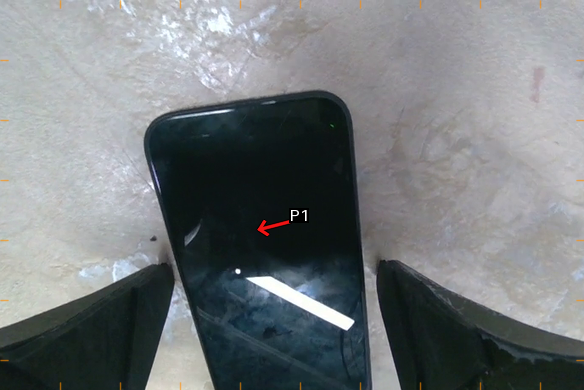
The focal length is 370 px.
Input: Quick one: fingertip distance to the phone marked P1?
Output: approx. 0.019 meters
